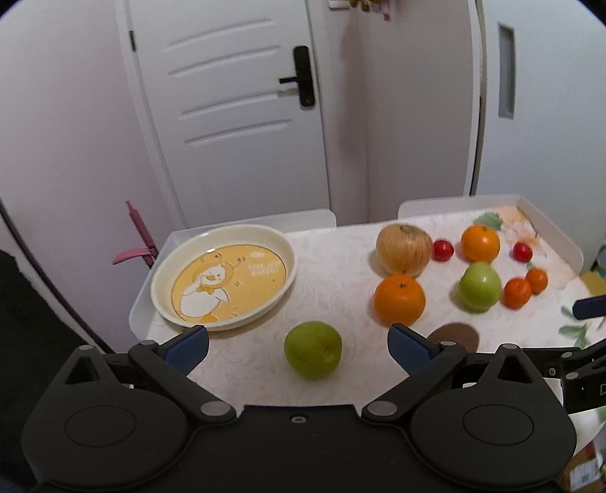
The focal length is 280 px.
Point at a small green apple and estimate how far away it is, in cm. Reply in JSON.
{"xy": [312, 346], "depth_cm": 23.9}
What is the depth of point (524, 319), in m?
0.26
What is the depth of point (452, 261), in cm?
36.2
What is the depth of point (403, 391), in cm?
6.7
